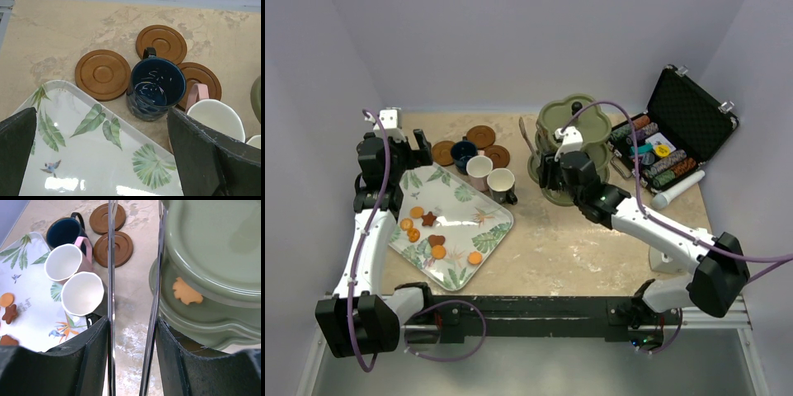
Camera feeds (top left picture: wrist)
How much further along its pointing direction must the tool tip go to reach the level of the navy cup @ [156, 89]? 17.9 cm
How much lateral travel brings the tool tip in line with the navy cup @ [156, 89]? 8.9 cm to the right
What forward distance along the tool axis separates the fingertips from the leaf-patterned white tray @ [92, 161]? 6.1 cm
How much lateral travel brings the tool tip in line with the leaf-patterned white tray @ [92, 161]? 2.5 cm to the left
